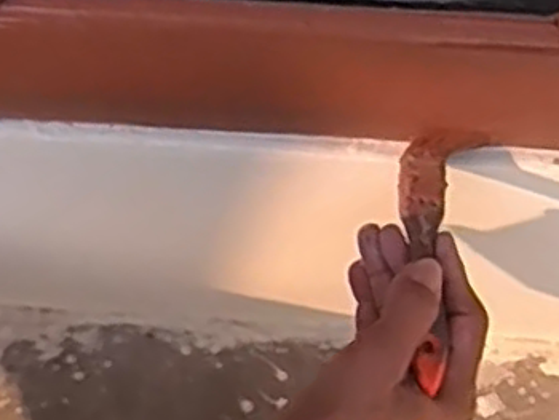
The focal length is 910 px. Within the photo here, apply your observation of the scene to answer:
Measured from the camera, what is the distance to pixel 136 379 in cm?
75.0

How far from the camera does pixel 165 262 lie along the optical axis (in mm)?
678

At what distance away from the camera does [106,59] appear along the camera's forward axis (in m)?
0.465

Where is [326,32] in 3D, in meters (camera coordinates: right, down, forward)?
(0.022, -0.085, 0.440)

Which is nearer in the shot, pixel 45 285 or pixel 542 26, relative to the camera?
pixel 542 26

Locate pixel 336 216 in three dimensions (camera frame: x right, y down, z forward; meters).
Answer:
(0.037, 0.004, 0.601)

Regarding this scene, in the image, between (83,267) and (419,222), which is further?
(83,267)

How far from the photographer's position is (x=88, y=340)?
0.759 m

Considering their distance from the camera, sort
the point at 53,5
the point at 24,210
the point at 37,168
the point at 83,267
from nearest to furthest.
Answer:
the point at 53,5
the point at 37,168
the point at 24,210
the point at 83,267

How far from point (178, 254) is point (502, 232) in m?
0.226

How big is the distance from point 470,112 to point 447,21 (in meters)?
0.082

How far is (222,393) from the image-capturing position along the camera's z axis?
756 mm

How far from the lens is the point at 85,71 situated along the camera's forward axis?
1.560 ft

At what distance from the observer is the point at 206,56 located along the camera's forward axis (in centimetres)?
46.1

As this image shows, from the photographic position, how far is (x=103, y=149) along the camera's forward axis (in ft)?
1.738

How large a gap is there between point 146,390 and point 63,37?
38.3 cm

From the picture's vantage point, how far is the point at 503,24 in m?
0.429

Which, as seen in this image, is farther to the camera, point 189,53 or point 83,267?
point 83,267

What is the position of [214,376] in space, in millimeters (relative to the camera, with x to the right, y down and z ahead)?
(-54, 138, 759)

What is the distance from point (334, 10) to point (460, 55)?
0.218 ft

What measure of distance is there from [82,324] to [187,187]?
0.247 metres

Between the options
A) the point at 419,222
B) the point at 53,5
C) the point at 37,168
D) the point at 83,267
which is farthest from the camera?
the point at 83,267

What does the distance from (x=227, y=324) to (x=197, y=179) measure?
0.799 feet
